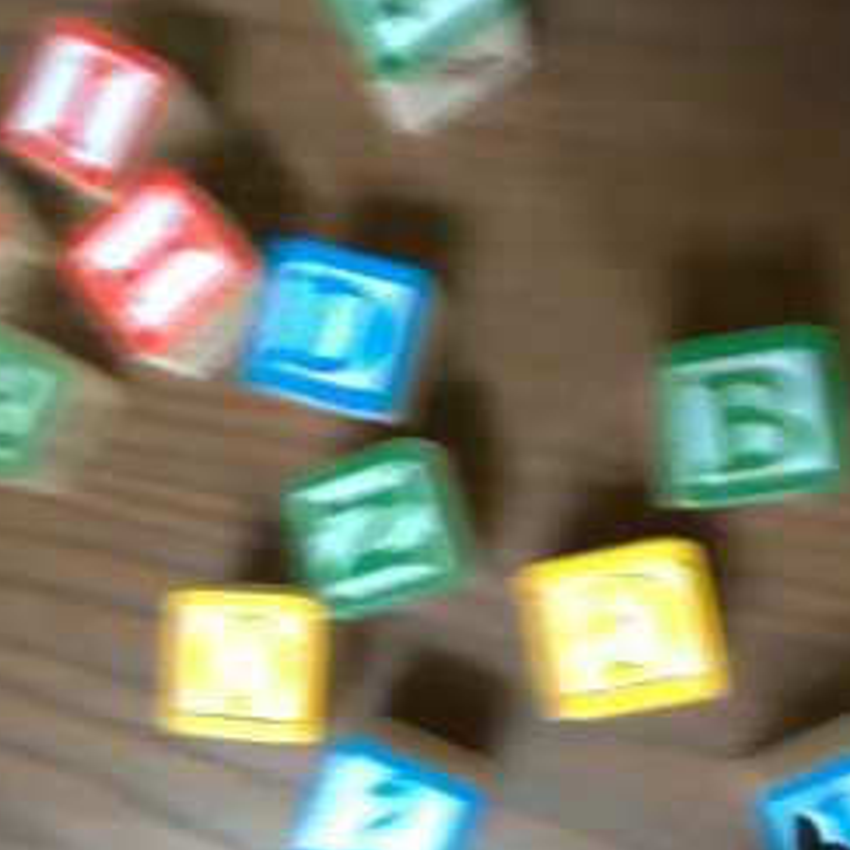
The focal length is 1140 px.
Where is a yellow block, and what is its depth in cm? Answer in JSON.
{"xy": [246, 634], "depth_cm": 22.9}
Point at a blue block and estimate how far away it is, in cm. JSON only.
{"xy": [348, 302], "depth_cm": 22.3}
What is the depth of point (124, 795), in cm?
27.0
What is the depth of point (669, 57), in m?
0.237
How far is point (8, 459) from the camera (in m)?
0.241
